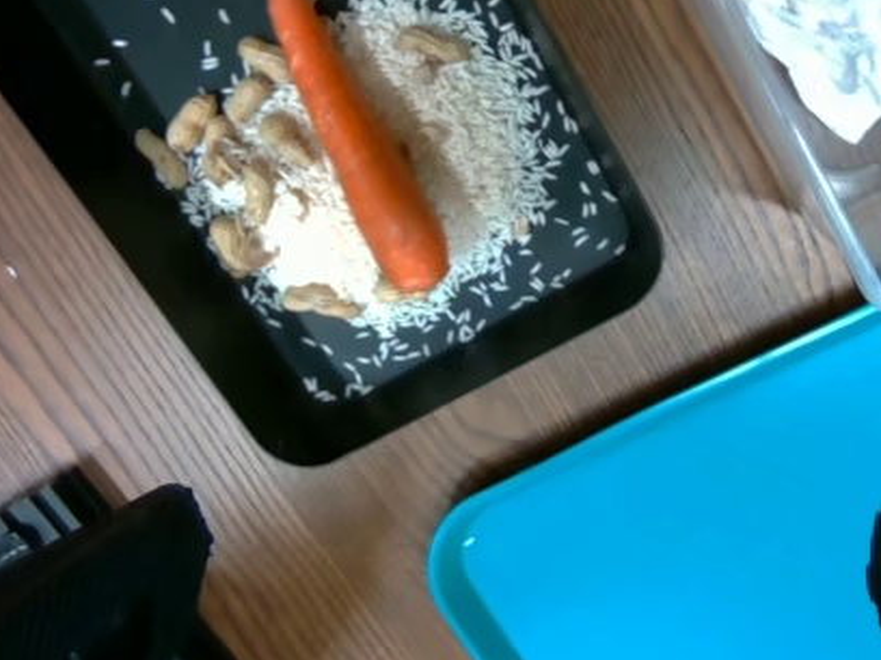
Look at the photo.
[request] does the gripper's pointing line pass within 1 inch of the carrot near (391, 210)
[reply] no
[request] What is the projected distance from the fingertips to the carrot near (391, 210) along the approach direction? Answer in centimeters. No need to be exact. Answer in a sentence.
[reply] To be level with the carrot near (391, 210), the gripper must still advance 18 centimeters.
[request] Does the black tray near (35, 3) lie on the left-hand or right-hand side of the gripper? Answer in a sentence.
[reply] Compared with the jaws, the black tray near (35, 3) is off to the left.
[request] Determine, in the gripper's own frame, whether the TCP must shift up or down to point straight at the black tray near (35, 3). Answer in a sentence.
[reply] In the gripper's frame, pointing straight at the black tray near (35, 3) requires the gripper to move up.
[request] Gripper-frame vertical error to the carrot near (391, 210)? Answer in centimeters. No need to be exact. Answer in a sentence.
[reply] For the arm to point straight at the carrot near (391, 210), its up/down shift in gripper coordinates is 2 centimeters down.
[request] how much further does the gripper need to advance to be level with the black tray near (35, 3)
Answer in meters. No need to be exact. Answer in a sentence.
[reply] The forward distance from the fingertips along the gripper's axis to the black tray near (35, 3) is 0.23 meters.
